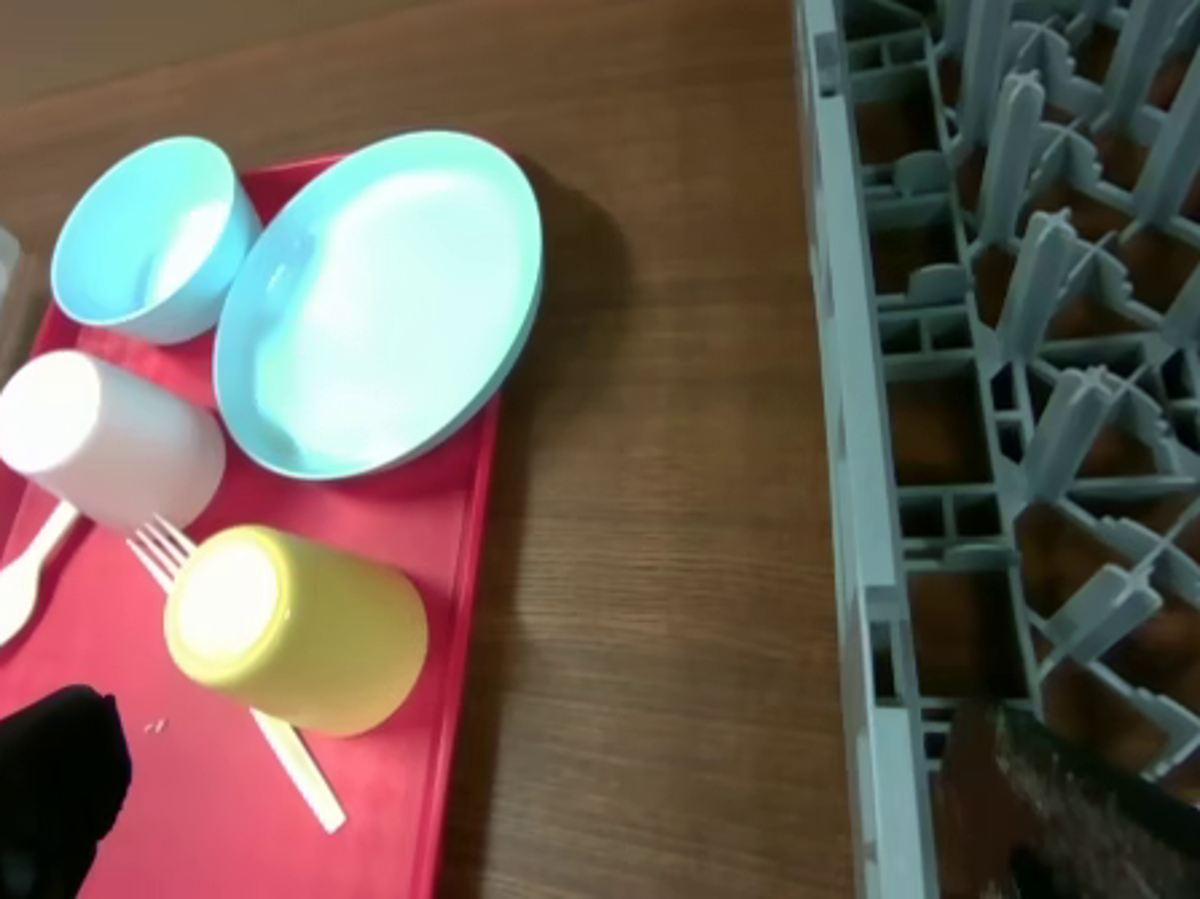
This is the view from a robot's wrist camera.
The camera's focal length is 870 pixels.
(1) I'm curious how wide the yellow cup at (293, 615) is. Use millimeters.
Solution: about 62 millimeters
